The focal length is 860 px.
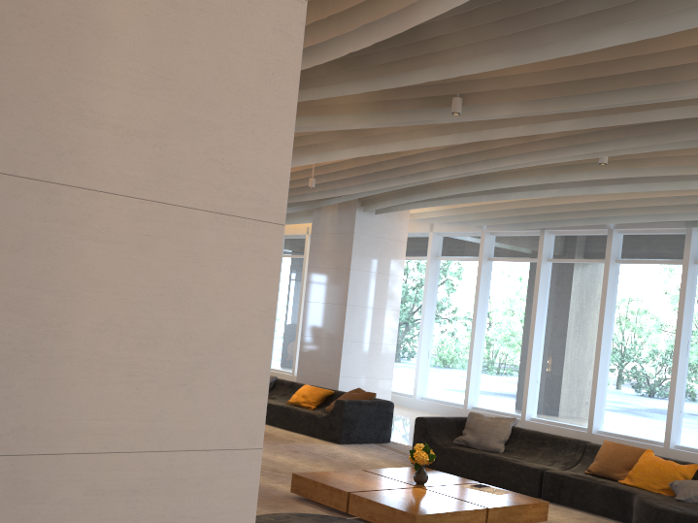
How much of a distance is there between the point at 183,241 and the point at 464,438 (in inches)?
312

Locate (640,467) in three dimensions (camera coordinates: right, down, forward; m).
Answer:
(2.80, 1.97, 8.03)

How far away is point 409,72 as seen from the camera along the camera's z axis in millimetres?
6855

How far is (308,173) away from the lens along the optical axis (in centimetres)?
1347

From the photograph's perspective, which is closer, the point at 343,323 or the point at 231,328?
the point at 231,328

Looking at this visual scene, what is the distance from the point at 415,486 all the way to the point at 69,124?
236 inches

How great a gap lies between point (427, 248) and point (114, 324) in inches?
605

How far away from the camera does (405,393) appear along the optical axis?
56.6 ft

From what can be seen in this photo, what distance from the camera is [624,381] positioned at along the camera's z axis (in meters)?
13.4

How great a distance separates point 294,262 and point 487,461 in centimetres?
1238

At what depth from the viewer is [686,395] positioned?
41.2 feet

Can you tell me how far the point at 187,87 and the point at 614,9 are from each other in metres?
3.88

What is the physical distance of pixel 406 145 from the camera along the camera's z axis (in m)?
9.37

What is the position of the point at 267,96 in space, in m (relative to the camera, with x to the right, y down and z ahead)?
(-0.22, -0.44, 2.38)

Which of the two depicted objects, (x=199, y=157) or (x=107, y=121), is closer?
(x=107, y=121)

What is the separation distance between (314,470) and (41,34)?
24.4 feet

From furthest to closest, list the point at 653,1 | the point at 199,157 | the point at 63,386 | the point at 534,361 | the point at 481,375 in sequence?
the point at 481,375, the point at 534,361, the point at 653,1, the point at 199,157, the point at 63,386

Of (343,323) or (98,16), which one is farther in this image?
(343,323)

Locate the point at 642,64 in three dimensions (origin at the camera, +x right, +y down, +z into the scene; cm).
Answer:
(215, -144, 635)

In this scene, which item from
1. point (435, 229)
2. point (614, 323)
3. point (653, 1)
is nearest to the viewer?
point (653, 1)

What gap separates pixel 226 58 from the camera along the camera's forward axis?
230 centimetres

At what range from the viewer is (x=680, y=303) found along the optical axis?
41.4ft

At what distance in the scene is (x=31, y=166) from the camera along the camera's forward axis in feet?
6.52
